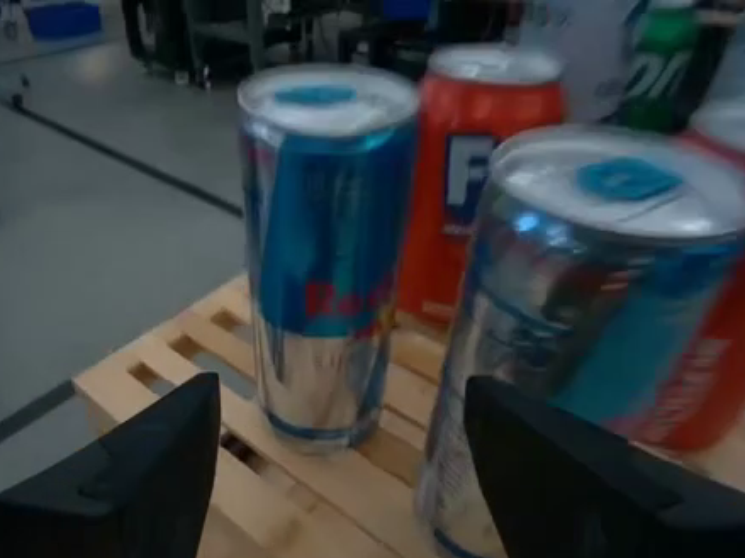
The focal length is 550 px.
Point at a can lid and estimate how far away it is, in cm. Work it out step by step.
Location: (330, 100)
Edge pixels: (238, 100), (418, 100)
Span in the image = 418 - 238 = 180 px
True span ≈ 4.9 cm
Depth = focal length × true span / span in the image = 550 × 4.9 / 180 = 15.0 cm
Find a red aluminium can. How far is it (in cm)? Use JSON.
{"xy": [492, 94], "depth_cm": 20.5}
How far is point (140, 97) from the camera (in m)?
3.73
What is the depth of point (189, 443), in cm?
8.1
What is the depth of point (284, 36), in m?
3.86
